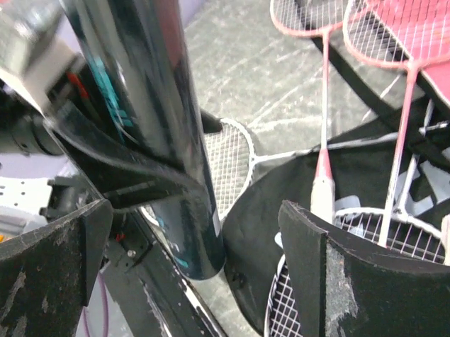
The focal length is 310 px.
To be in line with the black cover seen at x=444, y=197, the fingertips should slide 0.26 m right.
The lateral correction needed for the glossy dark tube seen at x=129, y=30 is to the left.
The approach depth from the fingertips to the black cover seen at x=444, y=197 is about 0.10 m.
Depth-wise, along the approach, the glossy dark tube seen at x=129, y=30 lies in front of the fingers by 0.08 m.
